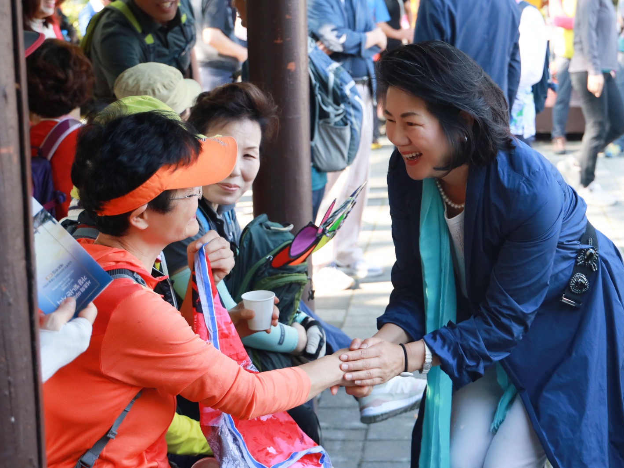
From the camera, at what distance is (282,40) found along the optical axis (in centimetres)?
294

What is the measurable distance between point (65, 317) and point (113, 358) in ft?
1.21

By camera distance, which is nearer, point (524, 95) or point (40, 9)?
point (40, 9)

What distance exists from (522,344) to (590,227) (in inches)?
16.6

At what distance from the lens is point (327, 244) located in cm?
504

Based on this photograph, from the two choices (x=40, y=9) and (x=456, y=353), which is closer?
(x=456, y=353)

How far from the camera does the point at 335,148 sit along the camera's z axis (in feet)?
13.3

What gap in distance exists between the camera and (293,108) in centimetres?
303

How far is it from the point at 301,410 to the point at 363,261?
2.99 meters

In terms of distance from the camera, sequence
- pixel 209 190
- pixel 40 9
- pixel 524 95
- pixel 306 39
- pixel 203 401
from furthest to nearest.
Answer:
pixel 524 95 → pixel 40 9 → pixel 306 39 → pixel 209 190 → pixel 203 401

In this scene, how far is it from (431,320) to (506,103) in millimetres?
704

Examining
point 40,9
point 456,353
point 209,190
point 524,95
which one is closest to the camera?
point 456,353

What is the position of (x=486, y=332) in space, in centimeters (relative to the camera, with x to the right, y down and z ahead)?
(50, 28, 198)

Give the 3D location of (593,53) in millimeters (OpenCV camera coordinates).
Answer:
(2582, -1658, 6357)

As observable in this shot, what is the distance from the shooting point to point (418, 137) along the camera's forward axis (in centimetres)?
193

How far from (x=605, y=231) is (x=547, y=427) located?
178 inches

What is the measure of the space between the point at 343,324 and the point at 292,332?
191 cm

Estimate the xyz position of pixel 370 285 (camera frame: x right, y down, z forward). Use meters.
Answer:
(0.43, 0.37, 5.06)

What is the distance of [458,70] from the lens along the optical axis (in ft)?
6.11

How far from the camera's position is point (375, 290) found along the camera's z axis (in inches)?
195

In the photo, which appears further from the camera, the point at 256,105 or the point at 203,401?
the point at 256,105

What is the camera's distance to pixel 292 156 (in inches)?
121

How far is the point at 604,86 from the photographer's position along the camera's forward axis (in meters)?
6.48
